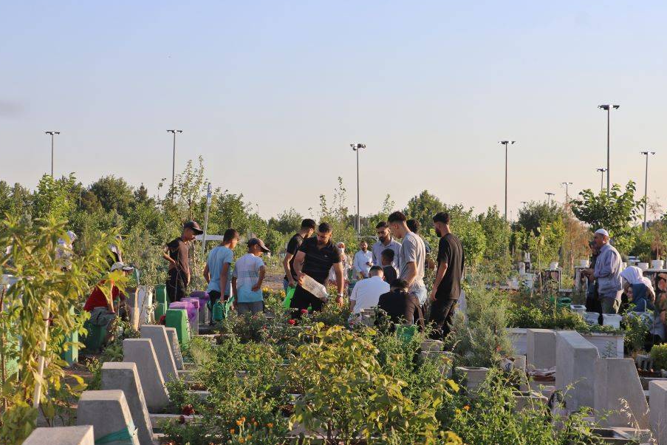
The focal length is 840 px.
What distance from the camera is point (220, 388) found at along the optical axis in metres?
6.71

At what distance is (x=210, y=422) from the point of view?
6013mm

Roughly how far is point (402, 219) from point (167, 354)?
3.17 meters

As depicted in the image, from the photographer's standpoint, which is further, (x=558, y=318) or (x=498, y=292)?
(x=498, y=292)

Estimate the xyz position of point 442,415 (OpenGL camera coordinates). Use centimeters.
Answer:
(77, -137, -591)

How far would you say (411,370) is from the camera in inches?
271

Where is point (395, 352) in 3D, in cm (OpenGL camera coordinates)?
(53, -111, -715)

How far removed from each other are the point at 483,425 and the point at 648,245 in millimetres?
34206

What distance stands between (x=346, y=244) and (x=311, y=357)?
73.7 ft

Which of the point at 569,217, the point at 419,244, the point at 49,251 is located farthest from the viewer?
the point at 569,217

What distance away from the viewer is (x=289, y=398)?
6501mm

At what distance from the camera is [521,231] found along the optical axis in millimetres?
36843

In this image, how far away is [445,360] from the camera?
21.8 feet

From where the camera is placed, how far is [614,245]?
63.9ft

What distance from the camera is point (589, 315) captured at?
11.6 metres

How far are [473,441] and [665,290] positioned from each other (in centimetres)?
773

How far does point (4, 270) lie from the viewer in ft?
17.2

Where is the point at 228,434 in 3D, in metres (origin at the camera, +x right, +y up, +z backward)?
(-0.73, -1.47, -5.81)

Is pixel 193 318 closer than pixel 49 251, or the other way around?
pixel 49 251

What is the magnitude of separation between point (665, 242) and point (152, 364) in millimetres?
20249

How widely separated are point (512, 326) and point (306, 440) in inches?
271

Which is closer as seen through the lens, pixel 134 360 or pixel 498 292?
pixel 134 360

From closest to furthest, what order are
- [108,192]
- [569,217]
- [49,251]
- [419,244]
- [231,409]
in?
[49,251]
[231,409]
[419,244]
[569,217]
[108,192]
